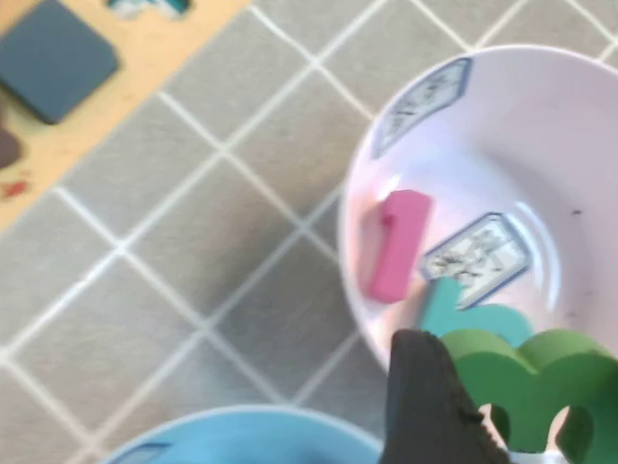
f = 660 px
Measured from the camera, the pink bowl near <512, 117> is 23.2 centimetres away.
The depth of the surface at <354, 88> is 25.2 centimetres.
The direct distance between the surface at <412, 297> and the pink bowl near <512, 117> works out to 7.1 centimetres.
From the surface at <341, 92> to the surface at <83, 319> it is 12.3 centimetres.
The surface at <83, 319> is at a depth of 21.5 centimetres.
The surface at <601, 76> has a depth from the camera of 21.9 centimetres.
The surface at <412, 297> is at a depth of 23.0 centimetres.
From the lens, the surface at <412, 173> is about 23.9 centimetres away.
